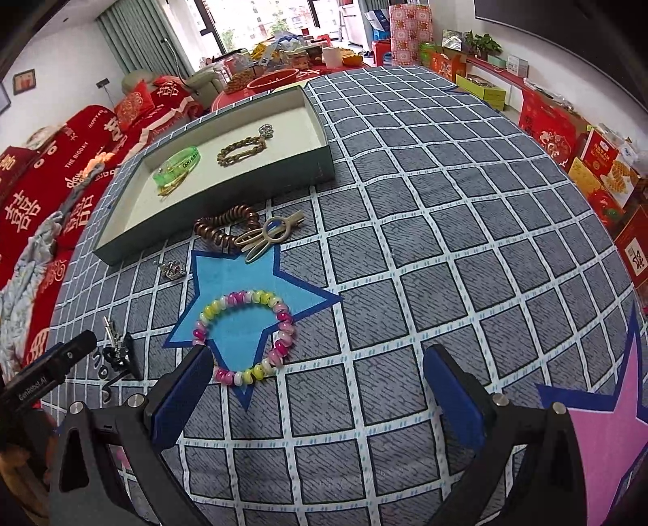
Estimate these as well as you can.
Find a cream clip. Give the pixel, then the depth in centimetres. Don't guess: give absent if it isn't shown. (269, 234), 18.2 centimeters
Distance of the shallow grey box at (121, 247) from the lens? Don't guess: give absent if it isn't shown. 20.9 centimeters.
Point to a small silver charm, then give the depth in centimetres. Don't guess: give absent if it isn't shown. (174, 268), 19.2 centimeters
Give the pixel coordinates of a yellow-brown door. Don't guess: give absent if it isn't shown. absent
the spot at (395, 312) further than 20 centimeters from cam No.
